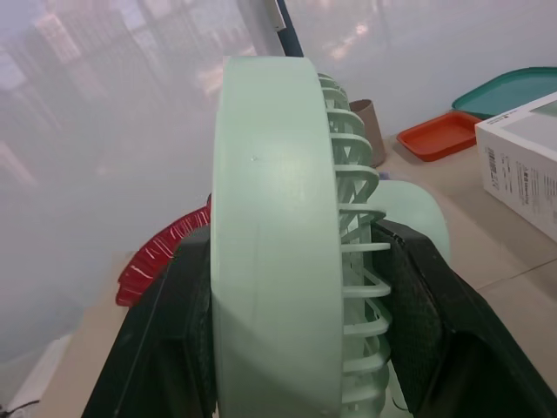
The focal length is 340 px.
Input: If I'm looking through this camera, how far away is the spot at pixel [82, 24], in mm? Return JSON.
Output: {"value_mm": 604}
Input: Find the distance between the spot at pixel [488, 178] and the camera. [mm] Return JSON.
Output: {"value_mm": 370}
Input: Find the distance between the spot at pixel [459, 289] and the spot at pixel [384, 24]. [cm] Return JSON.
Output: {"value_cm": 72.5}
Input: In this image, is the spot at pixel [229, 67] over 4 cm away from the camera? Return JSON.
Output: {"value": true}
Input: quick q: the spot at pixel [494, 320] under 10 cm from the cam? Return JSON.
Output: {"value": true}
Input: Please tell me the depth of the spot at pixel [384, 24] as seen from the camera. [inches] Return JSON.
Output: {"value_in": 25.9}
